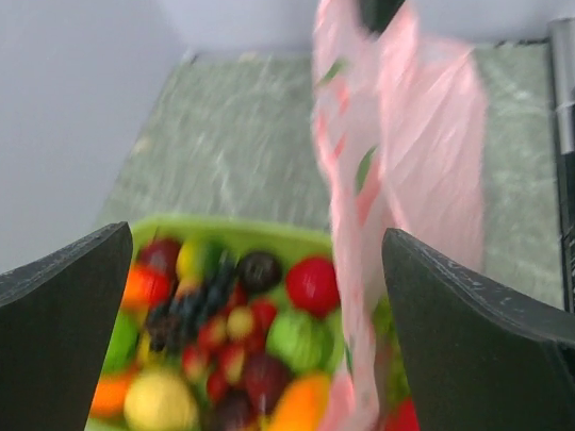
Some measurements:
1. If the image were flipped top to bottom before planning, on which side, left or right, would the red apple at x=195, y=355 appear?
left
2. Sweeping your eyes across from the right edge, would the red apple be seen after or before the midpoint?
after
